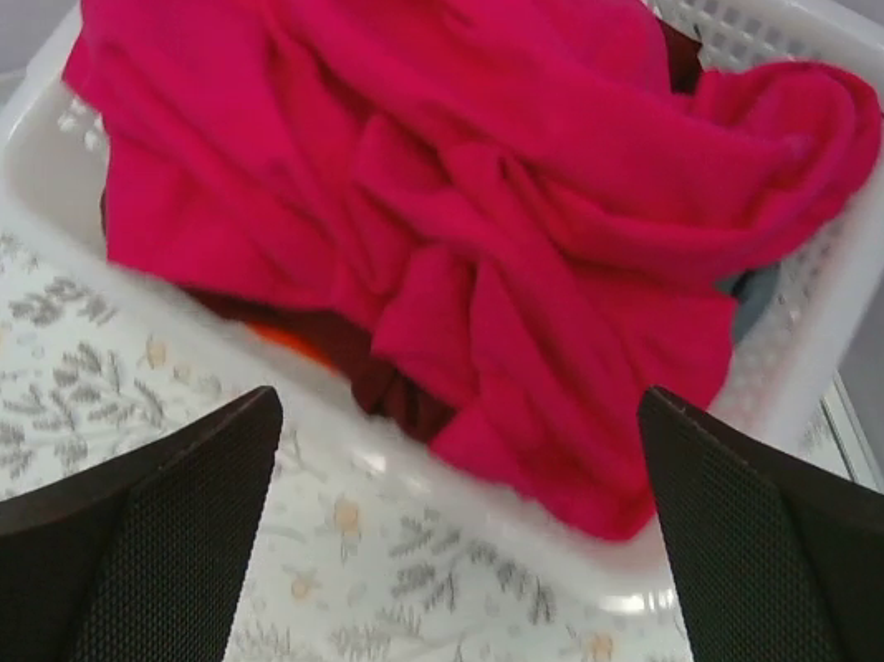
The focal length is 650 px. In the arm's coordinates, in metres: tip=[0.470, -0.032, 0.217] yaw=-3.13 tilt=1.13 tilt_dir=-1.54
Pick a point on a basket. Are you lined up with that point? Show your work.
Basket: pixel (42, 166)
Spot straight below the gripper: (471, 436)
Error right in the picture ~ -0.192 m
Error up in the picture ~ 0.118 m
Picture right, in the arm's axes = (cos(yaw), sin(yaw)) = (cos(-3.13), sin(-3.13)) = (-1.000, -0.012)
Picture up, in the arm's axes = (-sin(yaw), cos(yaw)) = (0.012, -1.000)
Move = error right * picture right + error up * picture up = -0.192 * (-1.000, -0.012) + 0.118 * (0.012, -1.000) = (0.193, -0.116) m
Target = tip + move = (0.470, -0.032) + (0.193, -0.116) = (0.663, -0.148) m
Length of the move = sqrt(0.193**2 + (-0.116)**2) = 0.225 m
Lined up (within 0.02 m)? 0.225 >= 0.02, so no
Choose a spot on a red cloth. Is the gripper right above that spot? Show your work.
Red cloth: pixel (406, 124)
Spot straight below the gripper: (471, 436)
Error right in the picture ~ -0.022 m
Error up in the picture ~ 0.103 m
Picture right, in the arm's axes = (cos(yaw), sin(yaw)) = (cos(-3.13), sin(-3.13)) = (-1.000, -0.012)
Picture up, in the arm's axes = (-sin(yaw), cos(yaw)) = (0.012, -1.000)
Move = error right * picture right + error up * picture up = -0.022 * (-1.000, -0.012) + 0.103 * (0.012, -1.000) = (0.023, -0.103) m
Target = tip + move = (0.470, -0.032) + (0.023, -0.103) = (0.493, -0.135) m
Length of the move = sqrt(0.023**2 + (-0.103)**2) = 0.106 m
Lined up (within 0.02 m)? 0.106 >= 0.02, so no
